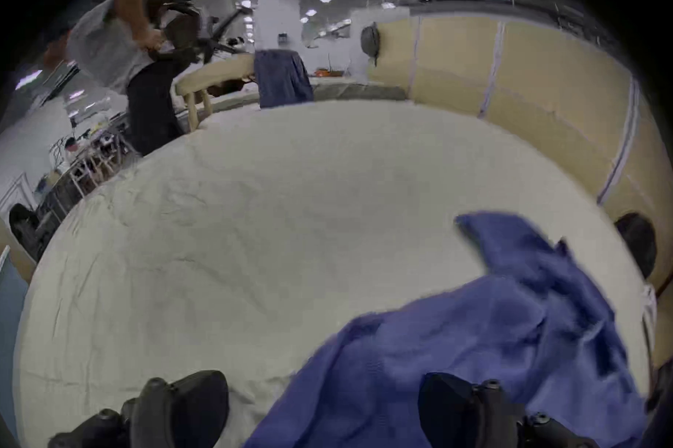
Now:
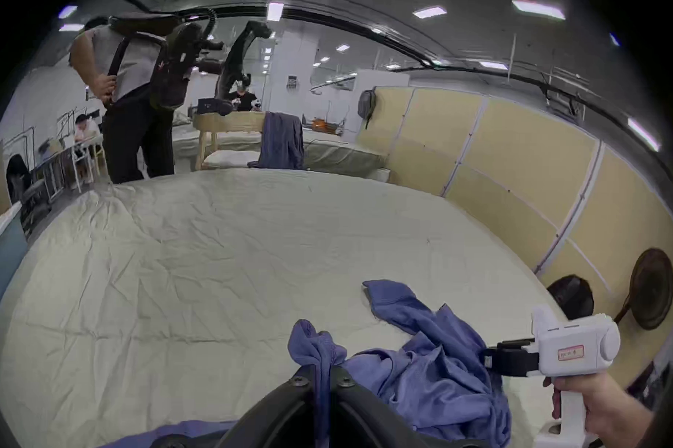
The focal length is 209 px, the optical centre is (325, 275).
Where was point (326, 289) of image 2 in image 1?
[399, 235]
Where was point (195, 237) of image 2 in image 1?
[169, 200]
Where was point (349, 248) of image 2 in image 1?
[412, 167]
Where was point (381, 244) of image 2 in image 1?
[453, 162]
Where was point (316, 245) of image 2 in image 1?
[359, 167]
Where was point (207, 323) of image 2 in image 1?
[169, 345]
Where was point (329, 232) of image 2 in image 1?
[372, 149]
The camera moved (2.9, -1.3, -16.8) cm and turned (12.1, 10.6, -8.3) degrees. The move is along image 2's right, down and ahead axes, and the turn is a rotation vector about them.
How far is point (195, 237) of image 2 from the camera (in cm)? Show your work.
In image 1: (169, 200)
Lens distortion: too large to triangulate
Estimated depth ~ 36.4 cm
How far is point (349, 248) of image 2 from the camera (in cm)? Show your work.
In image 1: (412, 167)
Lens distortion: too large to triangulate
Estimated depth ~ 43.5 cm
